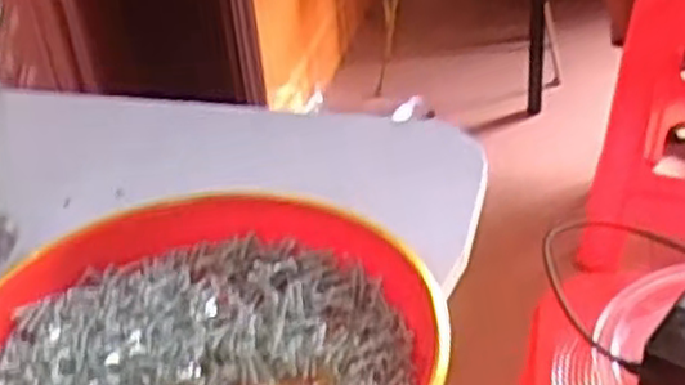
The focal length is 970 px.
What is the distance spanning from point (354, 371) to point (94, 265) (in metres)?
0.156

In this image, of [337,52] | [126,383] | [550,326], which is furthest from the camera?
[337,52]

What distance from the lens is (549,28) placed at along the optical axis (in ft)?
6.595

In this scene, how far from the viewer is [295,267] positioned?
1.583 feet

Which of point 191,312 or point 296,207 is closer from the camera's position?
point 191,312

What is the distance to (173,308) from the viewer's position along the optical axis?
0.471 meters

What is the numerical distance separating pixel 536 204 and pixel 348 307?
51.63 inches

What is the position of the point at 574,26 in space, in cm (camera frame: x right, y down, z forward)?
(49.5, -35.3, 207.5)

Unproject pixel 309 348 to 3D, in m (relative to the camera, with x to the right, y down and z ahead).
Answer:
(-0.015, 0.072, 0.446)

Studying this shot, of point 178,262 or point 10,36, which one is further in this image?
point 10,36

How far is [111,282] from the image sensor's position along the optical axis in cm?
49.2

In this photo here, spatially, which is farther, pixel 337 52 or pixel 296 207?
pixel 337 52

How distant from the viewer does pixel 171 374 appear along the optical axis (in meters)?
0.435

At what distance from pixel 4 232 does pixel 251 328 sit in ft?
0.467

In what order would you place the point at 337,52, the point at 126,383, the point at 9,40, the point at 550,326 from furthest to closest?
1. the point at 337,52
2. the point at 9,40
3. the point at 550,326
4. the point at 126,383

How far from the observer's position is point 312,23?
7.307 feet

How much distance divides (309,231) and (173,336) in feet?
0.315

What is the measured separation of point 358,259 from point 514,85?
160.1 cm

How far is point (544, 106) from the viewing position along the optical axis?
202.5 centimetres

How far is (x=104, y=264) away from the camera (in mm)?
507

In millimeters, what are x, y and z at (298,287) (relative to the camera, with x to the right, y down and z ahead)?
(-21, 46, 466)

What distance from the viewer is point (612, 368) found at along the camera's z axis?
71.1 cm

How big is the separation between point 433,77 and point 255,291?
5.381 feet
